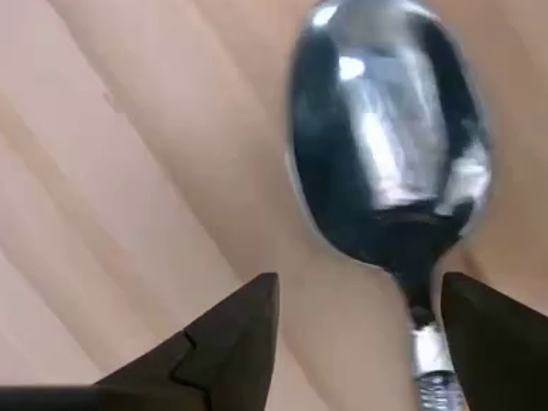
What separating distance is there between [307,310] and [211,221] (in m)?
0.033

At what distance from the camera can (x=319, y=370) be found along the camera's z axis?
0.121 m

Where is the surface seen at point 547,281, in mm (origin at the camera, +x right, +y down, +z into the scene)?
(67, 19, 104)

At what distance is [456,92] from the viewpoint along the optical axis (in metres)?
0.091

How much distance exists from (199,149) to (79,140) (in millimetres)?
30

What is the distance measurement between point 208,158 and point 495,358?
7.6 cm

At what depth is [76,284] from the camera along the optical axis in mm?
127

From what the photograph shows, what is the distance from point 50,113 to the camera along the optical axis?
0.385ft

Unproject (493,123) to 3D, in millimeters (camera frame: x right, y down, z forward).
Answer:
(50, -19, 99)

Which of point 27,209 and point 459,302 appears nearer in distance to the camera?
point 459,302

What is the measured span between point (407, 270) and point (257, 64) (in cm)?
5.8

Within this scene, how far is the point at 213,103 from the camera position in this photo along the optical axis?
109 millimetres

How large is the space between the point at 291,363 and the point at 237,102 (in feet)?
0.226

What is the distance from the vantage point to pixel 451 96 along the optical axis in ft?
0.297

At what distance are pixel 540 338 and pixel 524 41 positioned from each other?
0.064 m

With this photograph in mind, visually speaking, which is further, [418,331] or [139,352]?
[139,352]

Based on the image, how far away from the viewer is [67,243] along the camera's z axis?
12.5cm

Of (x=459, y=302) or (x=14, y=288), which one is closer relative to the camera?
(x=459, y=302)

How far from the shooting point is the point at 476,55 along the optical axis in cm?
9.6

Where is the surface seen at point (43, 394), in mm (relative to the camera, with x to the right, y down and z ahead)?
(-18, 15, 37)

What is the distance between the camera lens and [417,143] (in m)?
0.092
